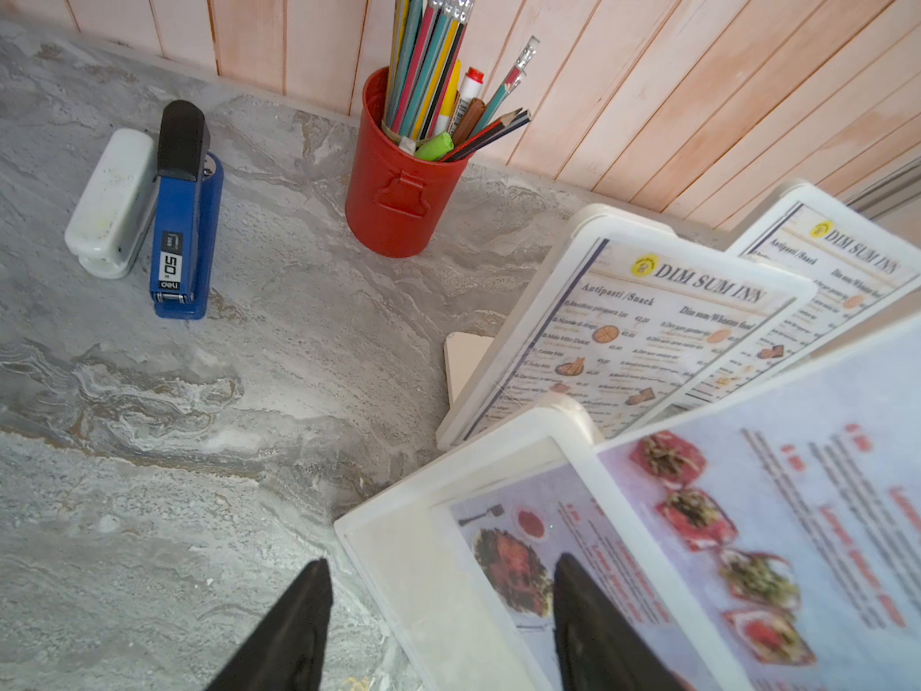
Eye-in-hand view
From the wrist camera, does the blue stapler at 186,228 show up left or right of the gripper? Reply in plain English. Relative to the end effector, the blue stapler at 186,228 falls on the left.
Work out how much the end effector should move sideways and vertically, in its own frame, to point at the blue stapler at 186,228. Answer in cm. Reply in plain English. To center the blue stapler at 186,228 on the tool axis, the gripper moves 18.1 centimeters to the left and 3.8 centimeters up.
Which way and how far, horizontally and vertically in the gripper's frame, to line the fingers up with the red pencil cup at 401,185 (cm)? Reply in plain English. The sideways and vertical offset from the gripper's axis to the red pencil cup at 401,185 is 3.0 centimeters to the left and 6.1 centimeters up.
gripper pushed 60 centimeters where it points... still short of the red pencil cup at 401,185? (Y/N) N.
